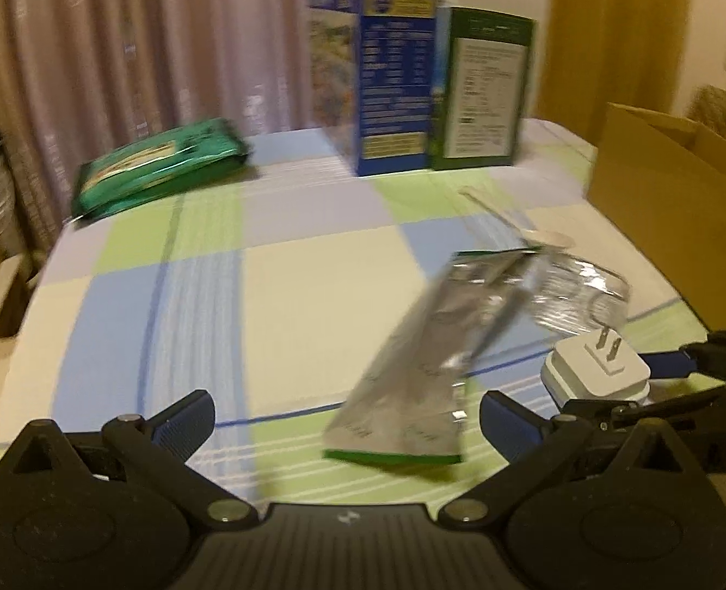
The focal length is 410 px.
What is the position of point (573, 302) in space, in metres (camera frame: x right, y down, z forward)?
(0.168, 0.006, 0.293)

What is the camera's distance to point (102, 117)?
102.1 centimetres

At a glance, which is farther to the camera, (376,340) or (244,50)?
(244,50)

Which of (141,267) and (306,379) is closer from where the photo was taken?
(306,379)

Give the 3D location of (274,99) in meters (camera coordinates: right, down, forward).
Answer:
(-0.292, -0.657, 1.231)

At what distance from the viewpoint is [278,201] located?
403 mm

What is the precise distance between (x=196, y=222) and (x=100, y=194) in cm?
12.7

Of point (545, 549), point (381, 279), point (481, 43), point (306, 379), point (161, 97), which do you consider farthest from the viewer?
point (161, 97)

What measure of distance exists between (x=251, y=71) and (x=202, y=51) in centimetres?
17.7

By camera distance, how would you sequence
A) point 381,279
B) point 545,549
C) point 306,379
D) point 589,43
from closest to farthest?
point 545,549 < point 306,379 < point 381,279 < point 589,43

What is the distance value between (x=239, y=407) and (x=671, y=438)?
0.710 ft

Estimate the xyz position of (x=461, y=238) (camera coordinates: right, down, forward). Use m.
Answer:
(0.090, -0.052, 0.365)

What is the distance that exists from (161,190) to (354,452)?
1.182 ft

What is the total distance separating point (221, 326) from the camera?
0.901 ft

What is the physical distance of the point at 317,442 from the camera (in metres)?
0.21

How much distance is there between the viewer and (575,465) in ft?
0.25

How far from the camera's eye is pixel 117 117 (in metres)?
1.04

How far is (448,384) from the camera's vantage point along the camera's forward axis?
7.32 inches

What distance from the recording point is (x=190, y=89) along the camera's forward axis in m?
1.09

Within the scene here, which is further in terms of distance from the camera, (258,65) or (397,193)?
(258,65)

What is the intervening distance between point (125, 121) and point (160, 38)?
0.29 metres

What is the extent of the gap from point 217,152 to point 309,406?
31.0 centimetres

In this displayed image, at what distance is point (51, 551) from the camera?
38 millimetres
